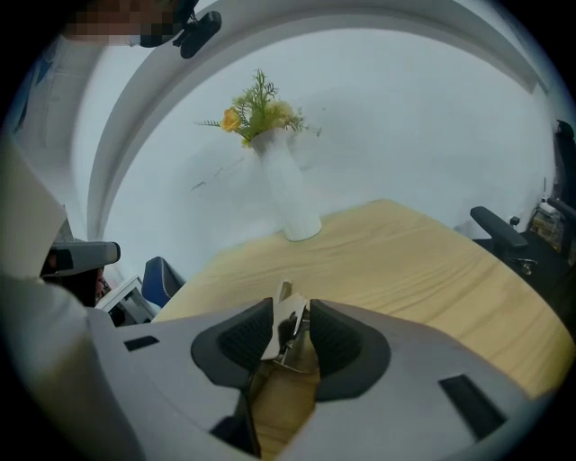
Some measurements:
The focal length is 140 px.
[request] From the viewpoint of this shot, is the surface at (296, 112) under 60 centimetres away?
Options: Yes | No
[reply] Yes
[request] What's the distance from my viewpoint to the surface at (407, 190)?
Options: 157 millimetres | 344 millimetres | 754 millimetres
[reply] 344 millimetres
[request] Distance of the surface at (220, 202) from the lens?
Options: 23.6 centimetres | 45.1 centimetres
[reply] 45.1 centimetres
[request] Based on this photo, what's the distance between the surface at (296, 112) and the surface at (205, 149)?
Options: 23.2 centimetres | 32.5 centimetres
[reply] 32.5 centimetres
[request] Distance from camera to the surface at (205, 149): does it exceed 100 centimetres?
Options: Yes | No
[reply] No
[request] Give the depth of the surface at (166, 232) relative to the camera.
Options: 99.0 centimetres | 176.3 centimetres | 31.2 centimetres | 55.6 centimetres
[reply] 55.6 centimetres
